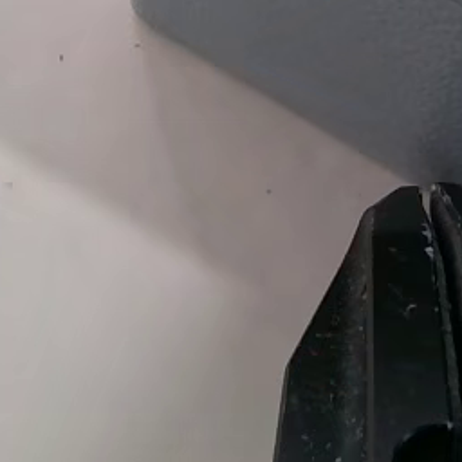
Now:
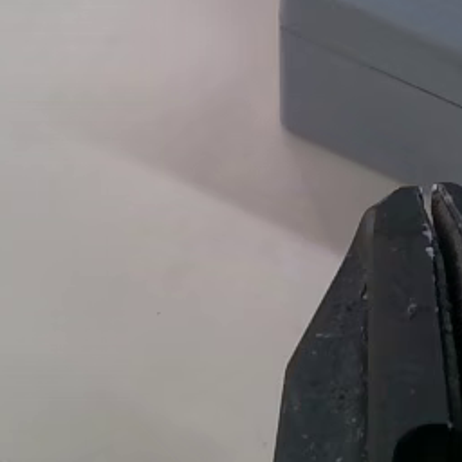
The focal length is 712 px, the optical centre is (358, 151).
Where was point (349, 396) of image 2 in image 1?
on the gripper
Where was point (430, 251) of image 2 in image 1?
on the gripper
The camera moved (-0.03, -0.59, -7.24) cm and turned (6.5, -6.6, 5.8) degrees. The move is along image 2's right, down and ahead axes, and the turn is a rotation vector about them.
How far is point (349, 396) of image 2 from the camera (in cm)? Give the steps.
In image 1: it moves with the camera, so can't triangulate
Depth by eye ≈ 6.2 cm
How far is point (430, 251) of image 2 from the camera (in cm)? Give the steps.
In image 1: it moves with the camera, so can't triangulate
Depth by eye ≈ 7.5 cm
